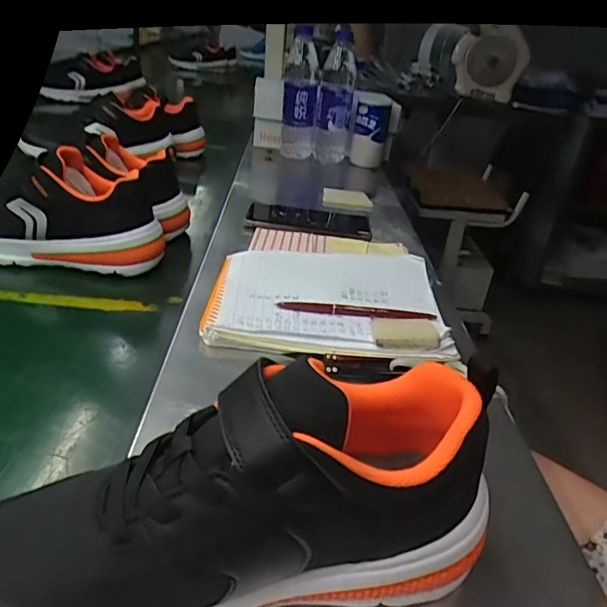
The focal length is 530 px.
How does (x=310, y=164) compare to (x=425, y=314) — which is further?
(x=310, y=164)

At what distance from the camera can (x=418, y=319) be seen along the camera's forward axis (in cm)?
47.4

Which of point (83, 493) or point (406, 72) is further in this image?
point (406, 72)

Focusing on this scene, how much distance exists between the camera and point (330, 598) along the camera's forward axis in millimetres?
237

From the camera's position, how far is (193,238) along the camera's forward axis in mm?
725

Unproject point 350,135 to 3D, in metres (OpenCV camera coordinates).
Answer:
(0.086, -0.306, 0.970)

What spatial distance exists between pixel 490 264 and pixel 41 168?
1.912 metres

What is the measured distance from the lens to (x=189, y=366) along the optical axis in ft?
1.357

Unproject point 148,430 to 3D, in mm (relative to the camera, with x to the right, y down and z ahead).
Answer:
(-101, 83, 347)

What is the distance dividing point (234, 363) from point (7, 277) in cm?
32.2

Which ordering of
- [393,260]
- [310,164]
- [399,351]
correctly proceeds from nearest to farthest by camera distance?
1. [399,351]
2. [393,260]
3. [310,164]

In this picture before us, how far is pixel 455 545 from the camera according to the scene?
239mm

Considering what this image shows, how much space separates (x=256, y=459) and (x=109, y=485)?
0.076 m

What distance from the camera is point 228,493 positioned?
193 mm

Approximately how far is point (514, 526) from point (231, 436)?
198mm

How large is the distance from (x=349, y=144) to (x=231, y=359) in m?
0.675

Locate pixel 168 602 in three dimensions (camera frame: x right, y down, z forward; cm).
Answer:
(-5.0, 11.1, 19.7)

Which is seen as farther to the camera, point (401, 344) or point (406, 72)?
point (406, 72)

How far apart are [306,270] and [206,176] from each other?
54.2 cm

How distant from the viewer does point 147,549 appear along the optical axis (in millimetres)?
193

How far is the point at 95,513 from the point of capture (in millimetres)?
210

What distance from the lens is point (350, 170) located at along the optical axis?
99.8 centimetres

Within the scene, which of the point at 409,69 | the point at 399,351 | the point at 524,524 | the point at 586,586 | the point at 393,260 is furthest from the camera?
the point at 409,69
